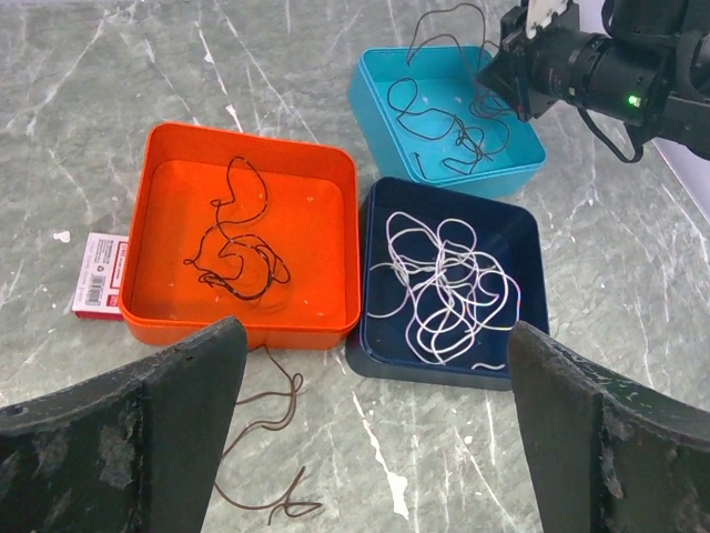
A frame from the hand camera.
> Camera-to-orange tray located at x=308, y=228 range in cm? Reply in plain English.
47.9cm, roughly.
> What does the small white label measure across in cm? Reply in plain English.
Best guess: 3.1cm.
> need distance the orange tray located at x=308, y=228 to the dark blue tray located at x=508, y=241
Give it in cm. Reply in plain English.
Roughly 22.1cm in a straight line.
